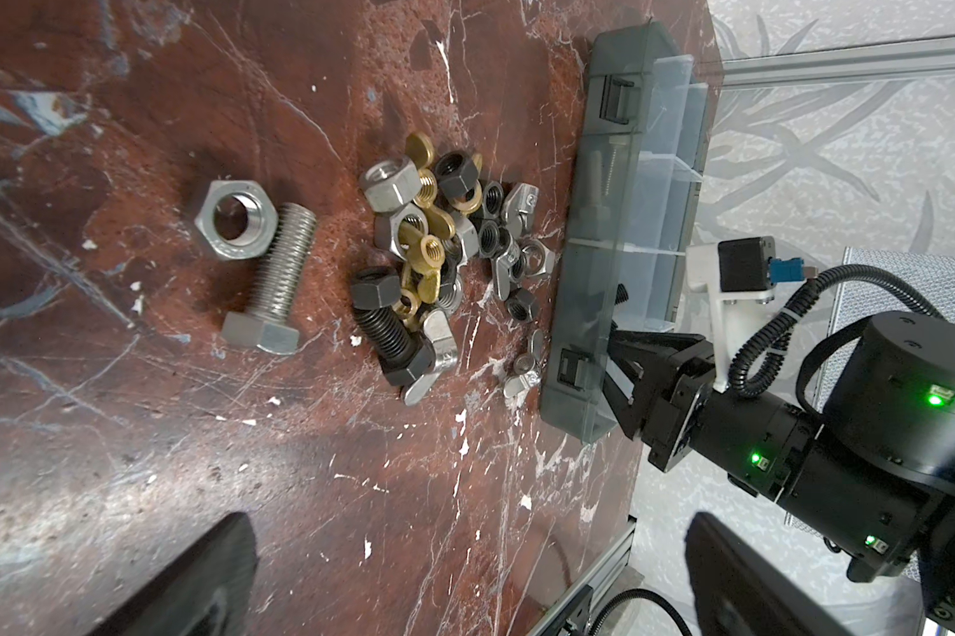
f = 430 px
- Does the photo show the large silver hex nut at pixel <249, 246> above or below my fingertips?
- above
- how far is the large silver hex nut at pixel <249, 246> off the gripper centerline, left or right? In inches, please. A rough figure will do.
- left 3 in
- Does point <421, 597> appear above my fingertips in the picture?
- no
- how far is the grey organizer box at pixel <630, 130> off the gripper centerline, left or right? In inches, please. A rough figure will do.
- right 4 in
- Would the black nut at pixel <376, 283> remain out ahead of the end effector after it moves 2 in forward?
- yes
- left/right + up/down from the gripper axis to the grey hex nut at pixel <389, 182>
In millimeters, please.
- left 33 mm, up 48 mm
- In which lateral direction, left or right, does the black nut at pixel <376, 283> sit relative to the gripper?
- left
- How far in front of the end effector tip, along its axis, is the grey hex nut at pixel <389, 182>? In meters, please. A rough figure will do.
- 0.11 m
